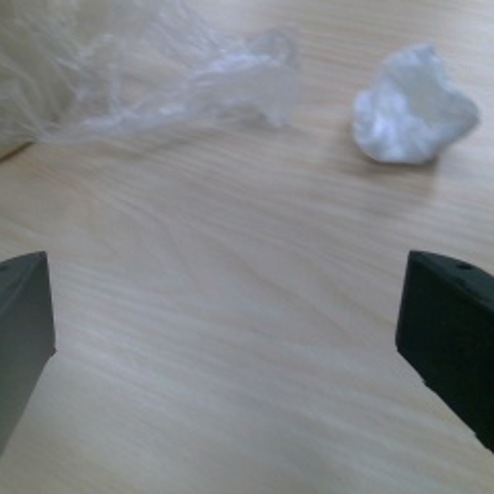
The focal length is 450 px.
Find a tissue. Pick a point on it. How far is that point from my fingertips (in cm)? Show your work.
Where the fingertips would meet: pixel (221, 272), depth ≈ 11.2 cm
Tissue: pixel (416, 114), depth ≈ 19.8 cm
Forward = object depth - fingertip depth = 19.8 - 11.2 = 8.6 cm
Right of the fingertips ≈ 9.3 cm
Down from the fingertips ≈ -6.5 cm
Straight-line distance = √(forward² + right² + down²) = √(8.6² + 9.3² + (-6.5)²) = 14.2 cm
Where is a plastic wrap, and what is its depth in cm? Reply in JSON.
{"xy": [3, 71], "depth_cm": 17.6}
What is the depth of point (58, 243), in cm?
19.3
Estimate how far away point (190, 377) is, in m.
0.158
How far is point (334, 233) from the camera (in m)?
0.190
